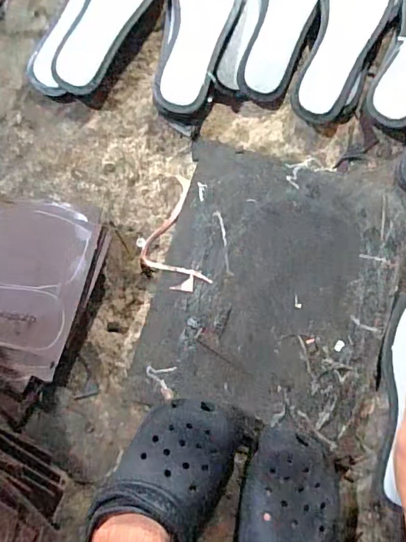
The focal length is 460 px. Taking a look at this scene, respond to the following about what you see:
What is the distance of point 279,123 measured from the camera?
574 millimetres

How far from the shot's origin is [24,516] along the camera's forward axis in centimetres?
50.4

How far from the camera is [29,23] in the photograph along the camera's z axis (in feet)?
1.978

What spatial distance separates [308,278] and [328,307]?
4.1 cm

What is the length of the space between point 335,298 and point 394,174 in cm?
17.2

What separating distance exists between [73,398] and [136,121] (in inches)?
13.84

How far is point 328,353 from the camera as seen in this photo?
532mm

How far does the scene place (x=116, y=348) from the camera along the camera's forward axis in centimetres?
56.0

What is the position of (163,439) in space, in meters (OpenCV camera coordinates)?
(-0.042, 0.180, 0.504)

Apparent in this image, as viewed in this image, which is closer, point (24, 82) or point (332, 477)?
point (332, 477)

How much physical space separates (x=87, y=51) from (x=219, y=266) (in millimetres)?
311

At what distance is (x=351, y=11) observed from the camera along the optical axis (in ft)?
1.746

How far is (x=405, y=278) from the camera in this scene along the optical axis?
0.538 meters

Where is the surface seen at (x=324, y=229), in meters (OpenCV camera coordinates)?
(0.147, -0.051, 0.542)

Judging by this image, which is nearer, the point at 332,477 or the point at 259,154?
the point at 332,477

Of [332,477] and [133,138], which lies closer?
[332,477]

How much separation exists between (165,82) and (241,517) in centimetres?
50.4

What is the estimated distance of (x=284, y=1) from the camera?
1.782 feet

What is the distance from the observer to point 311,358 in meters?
0.535

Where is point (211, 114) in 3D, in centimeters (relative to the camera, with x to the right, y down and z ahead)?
(1.2, -20.3, 57.8)

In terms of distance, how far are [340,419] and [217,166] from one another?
332 mm
